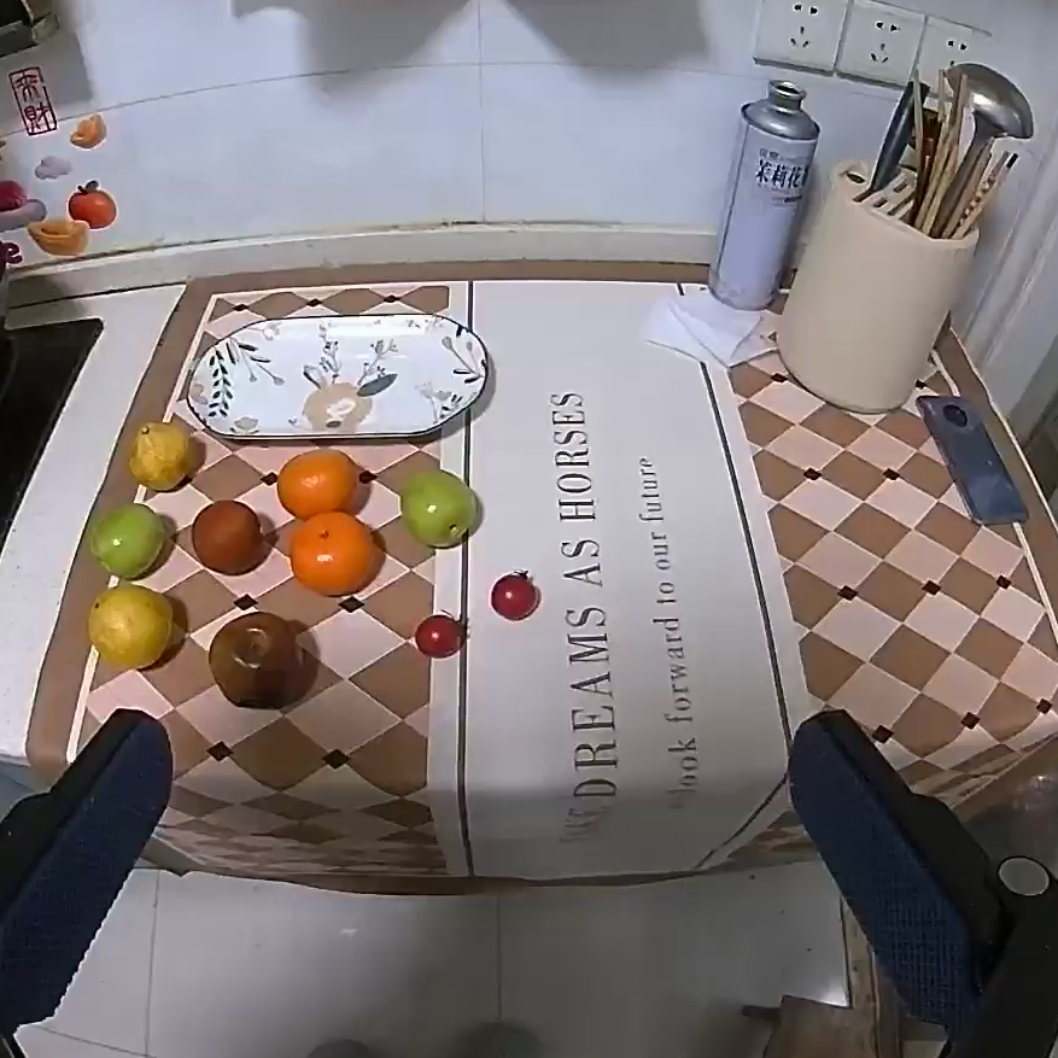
If you guide a person facing the camera toward the cream utensil holder near 878,311 by clock directions, with 12 straight ahead, is it closer to 3 o'clock or 9 o'clock?
(1) 3 o'clock (2) 9 o'clock
(2) 9 o'clock
Assuming the lens faces south, is the small brown fruit near 223,537 east or west of the phone?
(1) east (2) west
(1) east
In the camera image, which way does the gripper travel when it goes straight from the small brown fruit near 223,537 over to the phone: right or left?
(1) left (2) right
(2) right
Suppose a sheet of paper hides the photo's right half. Would most of the empty oval patterned plate near 342,374 be hidden?
(1) no (2) yes
(1) no
To get the empty oval patterned plate near 342,374 out of the picture by the longest sideways route, do I slide it left or right?
(1) right (2) left
(1) right
